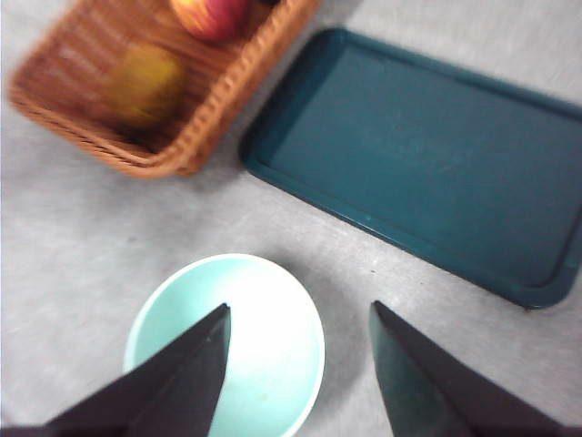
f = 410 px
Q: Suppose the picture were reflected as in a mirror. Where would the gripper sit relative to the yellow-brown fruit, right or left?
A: left
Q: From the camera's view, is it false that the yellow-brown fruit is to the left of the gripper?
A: no
